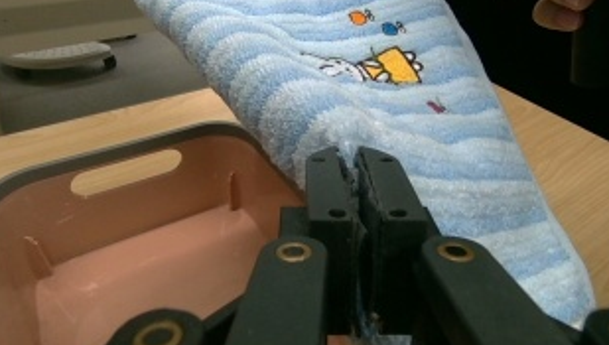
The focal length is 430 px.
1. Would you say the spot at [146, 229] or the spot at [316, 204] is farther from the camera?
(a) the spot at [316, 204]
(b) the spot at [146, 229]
(b)
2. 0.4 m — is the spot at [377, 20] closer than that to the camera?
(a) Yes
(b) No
(a)
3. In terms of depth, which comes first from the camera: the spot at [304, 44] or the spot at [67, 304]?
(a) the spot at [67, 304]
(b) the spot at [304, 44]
(b)
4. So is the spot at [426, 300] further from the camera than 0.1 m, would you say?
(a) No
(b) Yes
(a)
